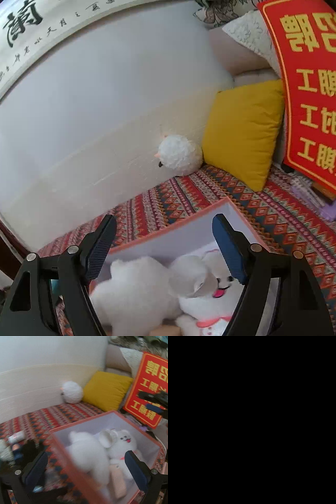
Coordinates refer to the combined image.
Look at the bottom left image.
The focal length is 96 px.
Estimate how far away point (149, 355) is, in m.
0.433
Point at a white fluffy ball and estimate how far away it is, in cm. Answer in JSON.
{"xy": [72, 394], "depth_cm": 67.8}
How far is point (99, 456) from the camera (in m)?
0.261
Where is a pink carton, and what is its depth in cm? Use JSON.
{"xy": [117, 482], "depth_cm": 24.5}
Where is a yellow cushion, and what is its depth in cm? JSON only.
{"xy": [106, 390], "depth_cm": 69.0}
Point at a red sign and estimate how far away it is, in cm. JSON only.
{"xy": [154, 387], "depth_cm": 50.1}
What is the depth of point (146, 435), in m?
0.351
